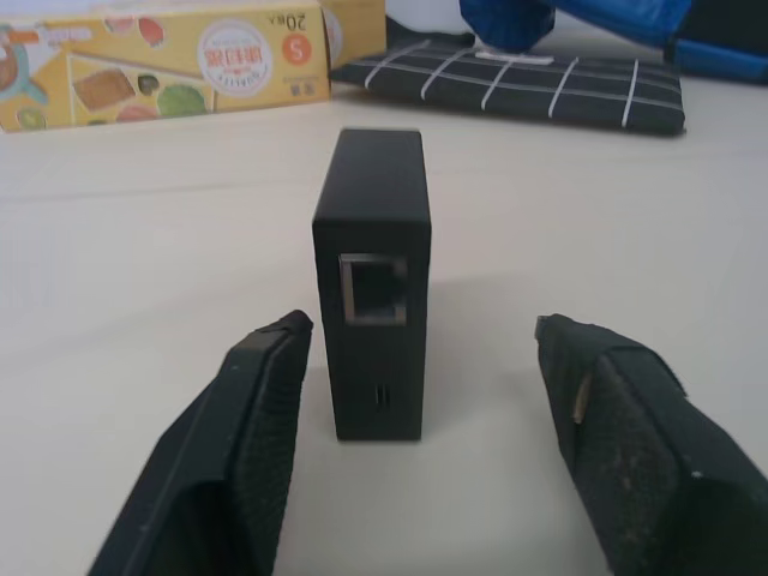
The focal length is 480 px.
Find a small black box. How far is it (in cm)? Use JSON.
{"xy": [372, 227], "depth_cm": 7.6}
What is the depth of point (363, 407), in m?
0.10
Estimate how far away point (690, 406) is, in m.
0.06
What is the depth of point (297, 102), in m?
0.33
